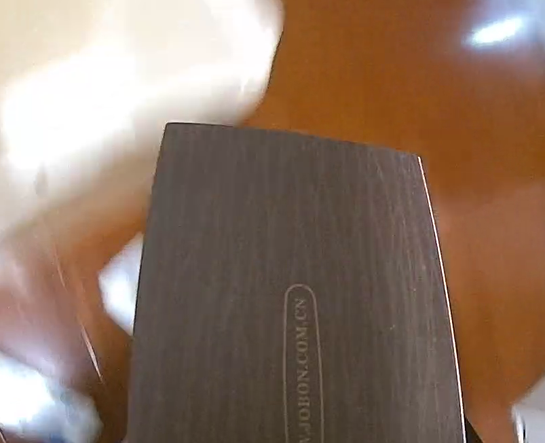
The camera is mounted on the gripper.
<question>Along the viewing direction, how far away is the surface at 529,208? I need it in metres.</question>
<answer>0.718 m</answer>
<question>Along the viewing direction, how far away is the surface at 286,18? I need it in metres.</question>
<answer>0.552 m</answer>
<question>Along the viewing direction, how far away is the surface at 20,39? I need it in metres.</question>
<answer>0.254 m</answer>
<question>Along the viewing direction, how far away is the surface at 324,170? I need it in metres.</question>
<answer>0.124 m</answer>
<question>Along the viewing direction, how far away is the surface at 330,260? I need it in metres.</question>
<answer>0.107 m</answer>
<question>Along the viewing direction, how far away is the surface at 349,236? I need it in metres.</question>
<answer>0.112 m</answer>
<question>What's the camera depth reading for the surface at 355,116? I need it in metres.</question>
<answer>0.566 m</answer>
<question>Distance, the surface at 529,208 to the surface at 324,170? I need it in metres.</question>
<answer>0.769 m</answer>
